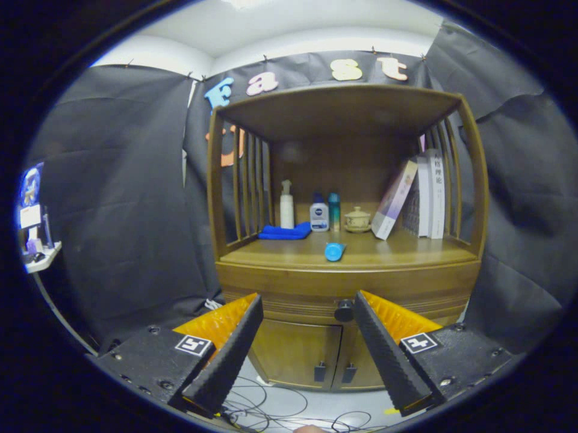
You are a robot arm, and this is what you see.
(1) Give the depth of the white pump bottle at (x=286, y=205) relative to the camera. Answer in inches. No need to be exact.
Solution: approximately 25 in
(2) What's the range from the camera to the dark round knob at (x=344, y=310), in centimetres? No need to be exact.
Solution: approximately 27 cm
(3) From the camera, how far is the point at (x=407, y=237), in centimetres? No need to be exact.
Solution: approximately 44 cm
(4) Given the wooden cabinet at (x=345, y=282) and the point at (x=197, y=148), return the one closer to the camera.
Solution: the wooden cabinet at (x=345, y=282)
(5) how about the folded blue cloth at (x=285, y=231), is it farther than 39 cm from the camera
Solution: yes
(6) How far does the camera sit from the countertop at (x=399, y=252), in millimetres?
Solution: approximately 342 mm
